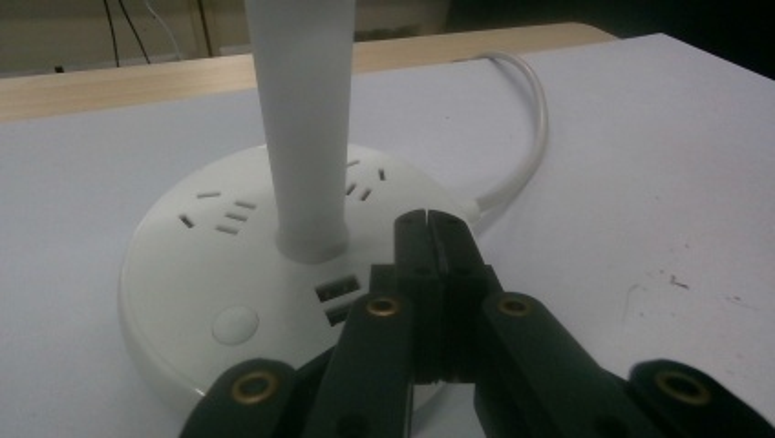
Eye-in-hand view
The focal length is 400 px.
Query: How far is the white stem located at x=302, y=119 from where the picture was taken? [centimeters] No need to be exact. Digits only.
Result: 9
Query: How far is the round button located at x=236, y=323 from where the picture was taken? [centimeters] No need to be exact. Digits only.
Result: 11
Query: Estimate, in the real 3D scene, the distance from the round button located at x=236, y=323 to the white stem located at x=302, y=119. [centimeters] No need to be exact. Digits only.
Result: 6
Query: Let's figure out how wide the round button located at x=236, y=323 is. [centimeters] No need to be exact. Digits only.
Result: 1
